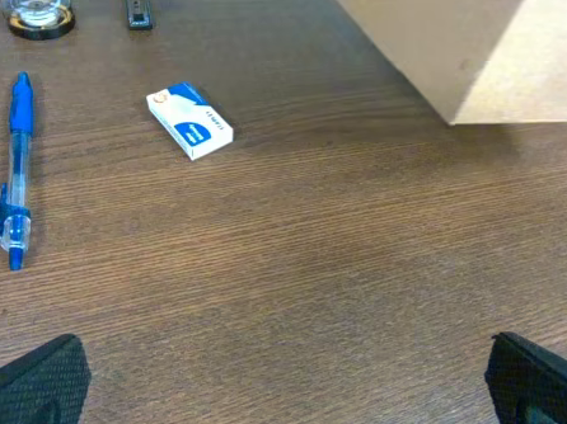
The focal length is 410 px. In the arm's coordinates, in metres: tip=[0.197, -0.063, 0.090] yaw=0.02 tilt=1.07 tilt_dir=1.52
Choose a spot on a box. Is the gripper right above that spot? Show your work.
Box: pixel (200, 131)
Going straight down, the gripper lands at: (255, 421)
Gap right in the image ≈ -0.045 m
Gap up in the image ≈ 0.155 m
Image right, in the arm's axes = (cos(yaw), sin(yaw)) = (cos(0.02), sin(0.02)) = (1.000, 0.020)
Image up, in the arm's axes = (-sin(yaw), cos(yaw)) = (-0.020, 1.000)
Move = gap right · image right + gap up · image up = -0.045 · (1.000, 0.020) + 0.155 · (-0.020, 1.000) = (-0.048, 0.154) m
New position = tip + move = (0.197, -0.063) + (-0.048, 0.154) = (0.149, 0.091) m
Length of the move = √((-0.048)² + 0.154²) = 0.161 m
Lined up (within 0.02 m)? 0.161 ≥ 0.02, so no
